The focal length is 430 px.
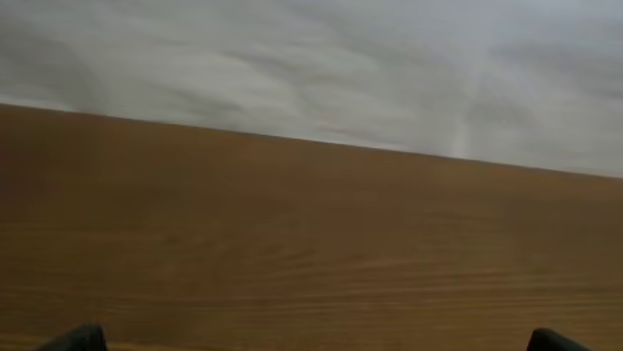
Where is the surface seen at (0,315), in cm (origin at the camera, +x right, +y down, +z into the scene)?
(-21.8, 9.8, 29.6)

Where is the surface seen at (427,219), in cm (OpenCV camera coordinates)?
(13.3, 5.1, 49.3)

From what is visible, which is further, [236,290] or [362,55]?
[362,55]

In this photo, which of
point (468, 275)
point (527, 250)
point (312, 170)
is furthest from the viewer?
point (312, 170)

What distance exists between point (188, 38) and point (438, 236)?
402 mm

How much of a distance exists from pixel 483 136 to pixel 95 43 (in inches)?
22.05

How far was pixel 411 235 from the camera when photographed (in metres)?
0.457

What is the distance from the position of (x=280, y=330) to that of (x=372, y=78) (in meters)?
0.397

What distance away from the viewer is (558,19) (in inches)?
22.81

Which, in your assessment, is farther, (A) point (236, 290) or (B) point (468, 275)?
(B) point (468, 275)

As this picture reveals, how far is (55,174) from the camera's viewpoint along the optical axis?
1.531 feet

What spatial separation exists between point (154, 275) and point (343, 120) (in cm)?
37.0

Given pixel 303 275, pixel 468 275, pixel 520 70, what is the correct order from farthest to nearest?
pixel 520 70
pixel 468 275
pixel 303 275

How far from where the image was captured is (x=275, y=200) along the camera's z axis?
1.582 feet

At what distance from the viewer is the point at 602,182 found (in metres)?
0.669

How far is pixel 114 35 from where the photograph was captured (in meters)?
0.568

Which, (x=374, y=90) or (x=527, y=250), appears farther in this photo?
(x=374, y=90)

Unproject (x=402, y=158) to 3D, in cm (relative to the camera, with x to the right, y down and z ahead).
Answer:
(13.4, -2.5, 63.8)

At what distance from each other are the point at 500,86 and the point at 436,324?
40.3 centimetres

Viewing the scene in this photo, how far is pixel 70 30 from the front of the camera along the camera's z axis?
0.563 meters

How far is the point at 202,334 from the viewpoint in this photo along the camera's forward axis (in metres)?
0.305

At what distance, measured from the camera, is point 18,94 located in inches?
23.53

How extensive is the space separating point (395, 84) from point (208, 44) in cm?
26.0
